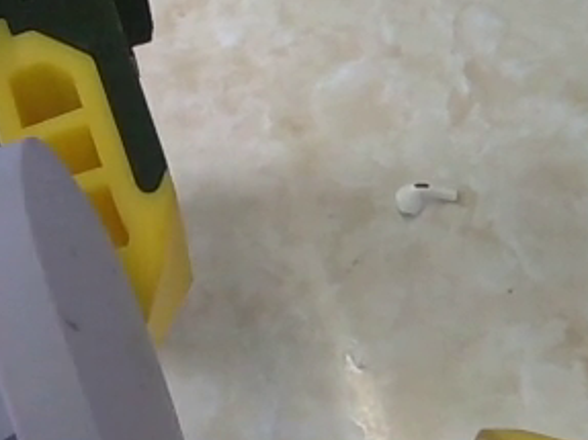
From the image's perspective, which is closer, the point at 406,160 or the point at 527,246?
the point at 527,246

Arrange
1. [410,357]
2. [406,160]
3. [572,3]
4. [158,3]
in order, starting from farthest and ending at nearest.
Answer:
1. [158,3]
2. [572,3]
3. [406,160]
4. [410,357]

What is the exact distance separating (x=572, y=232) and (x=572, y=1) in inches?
6.70

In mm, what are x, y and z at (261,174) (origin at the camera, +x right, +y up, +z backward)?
(-21, 28, -498)

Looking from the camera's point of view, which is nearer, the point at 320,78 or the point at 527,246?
the point at 527,246

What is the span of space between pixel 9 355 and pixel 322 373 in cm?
34.8

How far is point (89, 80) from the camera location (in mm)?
130

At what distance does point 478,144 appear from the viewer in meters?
0.48

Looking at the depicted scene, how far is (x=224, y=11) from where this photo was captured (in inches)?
23.28

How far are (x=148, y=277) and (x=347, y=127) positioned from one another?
0.39 m

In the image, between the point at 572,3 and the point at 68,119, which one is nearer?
the point at 68,119

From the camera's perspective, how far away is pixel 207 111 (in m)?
0.54

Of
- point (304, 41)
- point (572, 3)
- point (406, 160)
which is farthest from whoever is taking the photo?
point (304, 41)

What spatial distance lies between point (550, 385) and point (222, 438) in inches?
6.20

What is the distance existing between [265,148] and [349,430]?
0.615 ft

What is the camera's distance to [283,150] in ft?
1.66

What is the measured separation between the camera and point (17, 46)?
130 mm

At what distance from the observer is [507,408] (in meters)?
0.39

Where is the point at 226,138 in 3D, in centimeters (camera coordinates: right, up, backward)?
(-4.4, 5.3, -52.1)

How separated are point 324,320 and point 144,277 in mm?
314

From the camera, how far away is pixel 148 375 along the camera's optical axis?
0.339 feet

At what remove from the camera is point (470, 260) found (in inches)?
17.15

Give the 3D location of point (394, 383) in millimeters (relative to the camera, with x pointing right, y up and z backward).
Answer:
(48, -79, -408)
